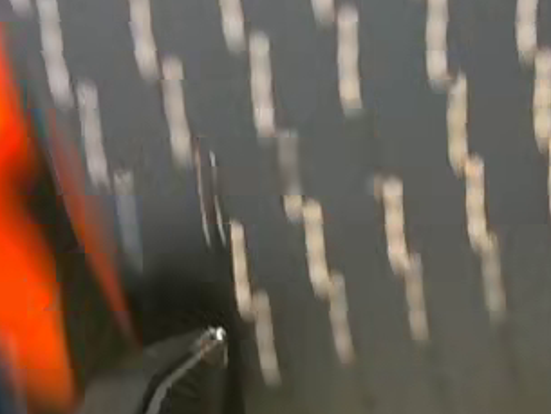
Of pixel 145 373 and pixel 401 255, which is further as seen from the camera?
pixel 401 255

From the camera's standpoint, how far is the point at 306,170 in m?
0.174

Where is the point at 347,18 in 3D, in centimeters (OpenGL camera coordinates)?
(1.7, 4.2, -16.4)

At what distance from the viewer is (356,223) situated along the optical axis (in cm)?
17.7

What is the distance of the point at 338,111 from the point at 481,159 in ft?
0.117

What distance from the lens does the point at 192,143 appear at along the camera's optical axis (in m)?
0.174

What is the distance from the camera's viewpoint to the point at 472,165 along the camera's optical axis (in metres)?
0.168

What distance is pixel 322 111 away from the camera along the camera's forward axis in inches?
6.68

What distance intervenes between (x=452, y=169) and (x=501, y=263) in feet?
0.088

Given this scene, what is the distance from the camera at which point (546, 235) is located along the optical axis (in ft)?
0.553

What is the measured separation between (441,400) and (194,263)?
0.075m

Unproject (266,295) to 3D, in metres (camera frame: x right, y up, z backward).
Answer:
(-0.002, -0.023, -0.182)

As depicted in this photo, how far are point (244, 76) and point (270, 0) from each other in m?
0.018

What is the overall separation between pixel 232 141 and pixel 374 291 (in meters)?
0.052

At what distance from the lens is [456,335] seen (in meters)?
0.181

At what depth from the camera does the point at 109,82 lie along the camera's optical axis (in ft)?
0.570

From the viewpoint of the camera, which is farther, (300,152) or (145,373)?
(300,152)

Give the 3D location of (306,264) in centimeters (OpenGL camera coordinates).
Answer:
(0.8, -1.5, -18.0)

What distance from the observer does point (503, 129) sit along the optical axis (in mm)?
165
